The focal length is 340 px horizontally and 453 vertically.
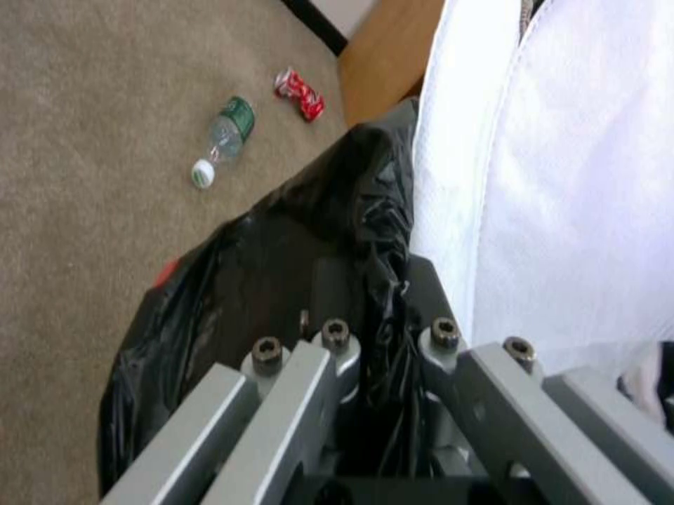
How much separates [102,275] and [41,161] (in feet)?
0.400

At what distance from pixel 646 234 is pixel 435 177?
0.127 meters

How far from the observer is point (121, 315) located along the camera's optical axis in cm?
43.0

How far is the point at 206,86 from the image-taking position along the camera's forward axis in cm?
62.5

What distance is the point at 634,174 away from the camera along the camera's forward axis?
170mm

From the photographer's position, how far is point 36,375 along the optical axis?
35.7cm

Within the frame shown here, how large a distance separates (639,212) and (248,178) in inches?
22.43

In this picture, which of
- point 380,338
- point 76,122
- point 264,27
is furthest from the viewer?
point 264,27

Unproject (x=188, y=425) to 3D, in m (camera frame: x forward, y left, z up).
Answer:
(0.067, 0.029, -0.026)

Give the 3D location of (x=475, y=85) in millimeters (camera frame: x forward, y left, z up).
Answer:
(135, -56, 49)

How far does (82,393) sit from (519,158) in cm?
45.6

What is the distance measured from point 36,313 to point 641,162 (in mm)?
529

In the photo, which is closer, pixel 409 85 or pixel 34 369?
pixel 34 369

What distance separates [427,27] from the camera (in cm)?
84.3

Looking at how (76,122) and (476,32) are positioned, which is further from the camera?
(76,122)

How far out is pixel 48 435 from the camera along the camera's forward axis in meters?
0.348

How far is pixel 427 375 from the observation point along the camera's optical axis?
91mm

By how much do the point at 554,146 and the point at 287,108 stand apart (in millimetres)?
684

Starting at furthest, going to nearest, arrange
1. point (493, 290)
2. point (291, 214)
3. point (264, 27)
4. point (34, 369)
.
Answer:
point (264, 27) > point (34, 369) > point (493, 290) > point (291, 214)

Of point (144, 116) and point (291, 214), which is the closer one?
point (291, 214)

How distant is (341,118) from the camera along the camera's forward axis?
37.46 inches

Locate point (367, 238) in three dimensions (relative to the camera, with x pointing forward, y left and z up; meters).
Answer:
(0.108, -0.010, 0.003)

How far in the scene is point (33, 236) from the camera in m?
0.388
